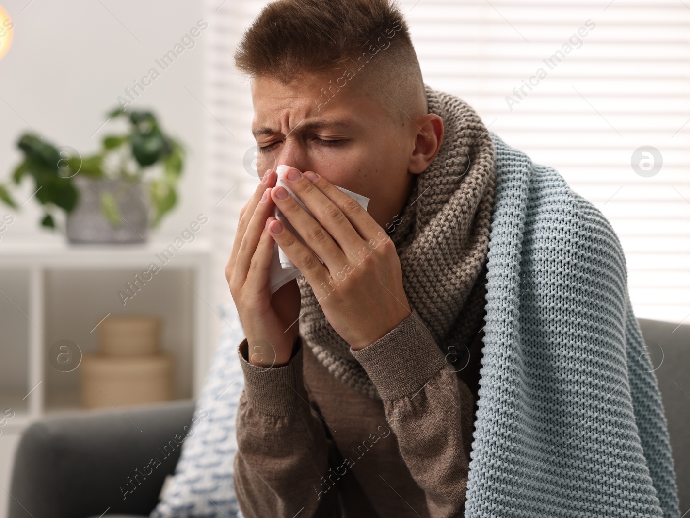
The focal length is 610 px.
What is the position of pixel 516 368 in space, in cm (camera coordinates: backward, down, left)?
(-83, 15, -24)

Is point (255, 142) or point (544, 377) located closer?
point (544, 377)

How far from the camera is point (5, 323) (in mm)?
2246

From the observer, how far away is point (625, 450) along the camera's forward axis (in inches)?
32.2

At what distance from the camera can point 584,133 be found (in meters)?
2.10

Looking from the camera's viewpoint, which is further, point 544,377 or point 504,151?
point 504,151

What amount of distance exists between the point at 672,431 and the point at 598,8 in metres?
1.56

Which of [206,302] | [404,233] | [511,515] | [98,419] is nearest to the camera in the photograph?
[511,515]

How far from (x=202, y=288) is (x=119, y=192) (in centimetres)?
42

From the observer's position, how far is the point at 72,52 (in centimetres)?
224

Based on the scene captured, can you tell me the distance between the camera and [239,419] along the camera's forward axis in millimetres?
1004

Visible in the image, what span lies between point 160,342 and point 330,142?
1.62 metres

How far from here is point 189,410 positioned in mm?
1512

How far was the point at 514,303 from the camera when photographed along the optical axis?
85 centimetres

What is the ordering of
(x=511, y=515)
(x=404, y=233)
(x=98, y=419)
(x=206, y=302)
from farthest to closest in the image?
1. (x=206, y=302)
2. (x=98, y=419)
3. (x=404, y=233)
4. (x=511, y=515)

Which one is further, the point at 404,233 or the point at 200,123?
the point at 200,123

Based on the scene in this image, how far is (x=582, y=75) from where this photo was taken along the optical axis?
2.09 meters

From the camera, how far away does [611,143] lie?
6.88ft

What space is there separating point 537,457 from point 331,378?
0.40m

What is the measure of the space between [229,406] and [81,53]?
60.8 inches

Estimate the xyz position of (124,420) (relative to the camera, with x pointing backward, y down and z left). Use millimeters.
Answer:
(-1392, 366, 500)

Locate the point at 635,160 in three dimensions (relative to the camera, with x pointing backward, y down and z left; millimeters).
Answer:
(-2071, -336, -998)

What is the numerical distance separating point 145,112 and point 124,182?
24 centimetres
